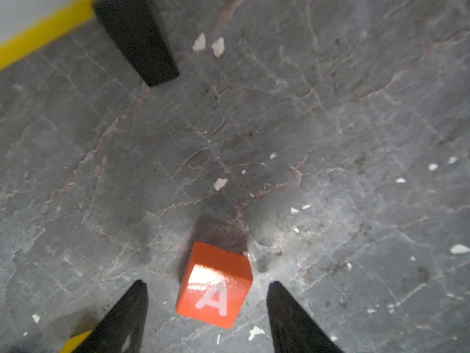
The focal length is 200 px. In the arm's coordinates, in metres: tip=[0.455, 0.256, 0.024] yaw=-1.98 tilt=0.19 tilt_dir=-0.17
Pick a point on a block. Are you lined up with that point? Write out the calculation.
Block: at (213, 287)
Spot straight below the gripper: (211, 289)
Gap right in the picture ~ 0.002 m
Gap up in the picture ~ 0.003 m
Picture right, in the arm's axes = (cos(yaw), sin(yaw)) = (cos(-1.98), sin(-1.98)) = (-0.398, -0.917)
Picture up, in the arm's axes = (-sin(yaw), cos(yaw)) = (0.917, -0.398)
Move = gap right * picture right + gap up * picture up = 0.002 * (-0.398, -0.917) + 0.003 * (0.917, -0.398) = (0.002, -0.003) m
Goal = tip + move = (0.455, 0.256) + (0.002, -0.003) = (0.457, 0.253) m
Length of the move = sqrt(0.002**2 + (-0.003)**2) = 0.004 m
Lined up (within 0.02 m)? 0.004 < 0.02, so yes
